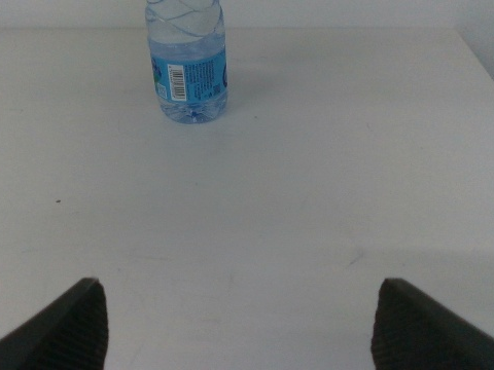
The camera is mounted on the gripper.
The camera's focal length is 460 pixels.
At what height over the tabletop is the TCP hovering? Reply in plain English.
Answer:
The drop is 12.3cm.
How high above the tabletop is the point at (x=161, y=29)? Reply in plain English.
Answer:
Its height is 8.4cm.
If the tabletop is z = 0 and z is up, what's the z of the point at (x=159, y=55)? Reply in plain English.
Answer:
It's 6.3cm up.
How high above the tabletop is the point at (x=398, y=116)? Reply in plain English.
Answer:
Its height is 0.0cm.
